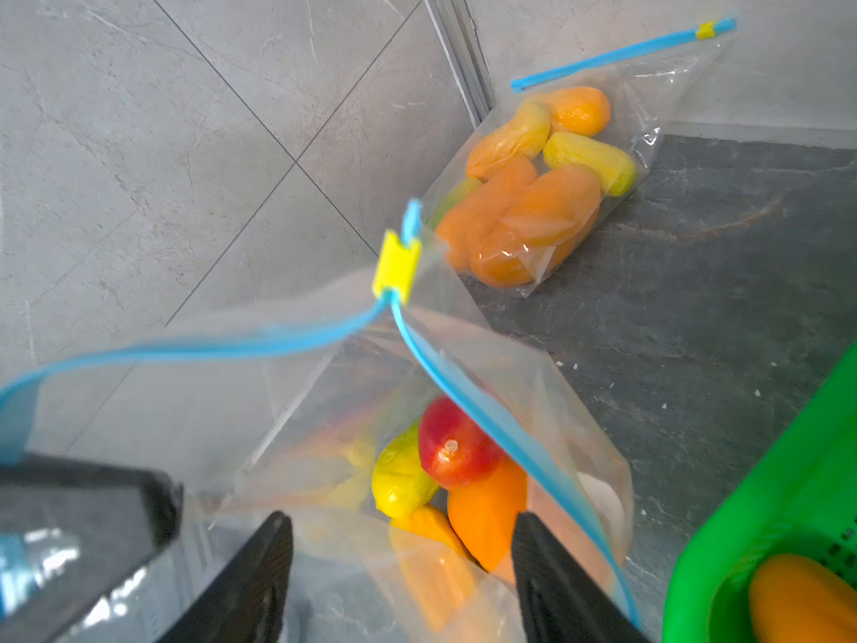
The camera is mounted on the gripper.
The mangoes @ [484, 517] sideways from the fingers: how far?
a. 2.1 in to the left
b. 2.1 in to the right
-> b.
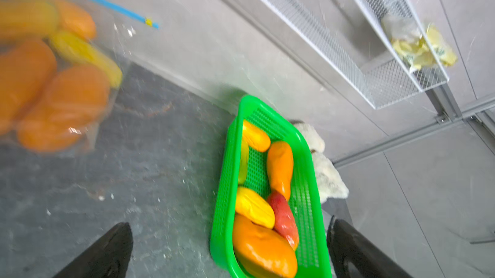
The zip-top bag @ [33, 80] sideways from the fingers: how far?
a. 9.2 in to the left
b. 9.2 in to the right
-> a.
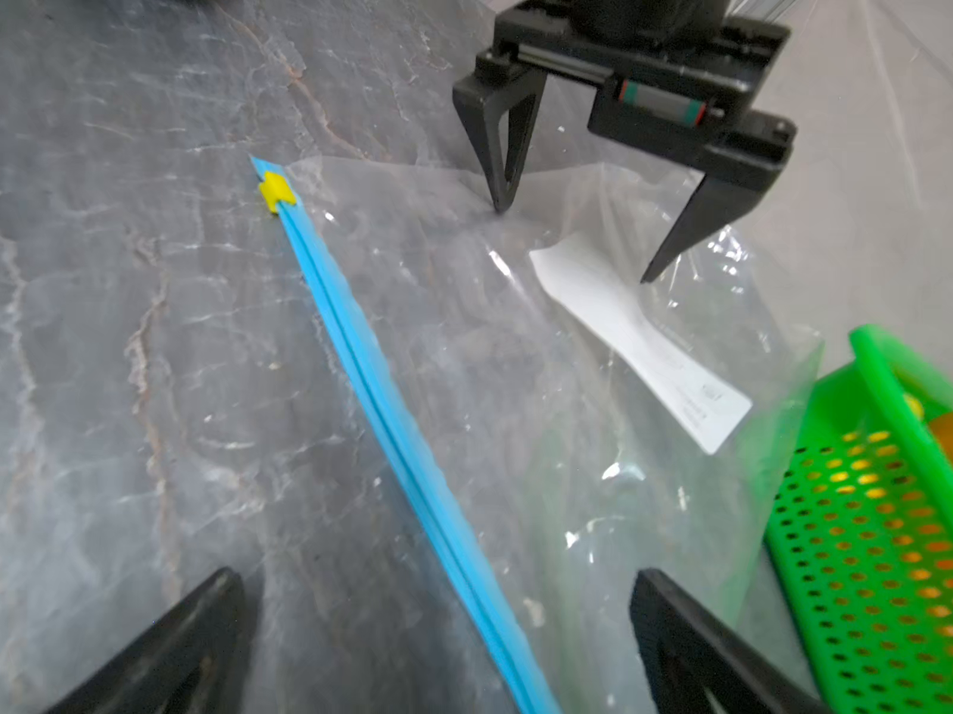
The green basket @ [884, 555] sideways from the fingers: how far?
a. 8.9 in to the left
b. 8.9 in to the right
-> b.
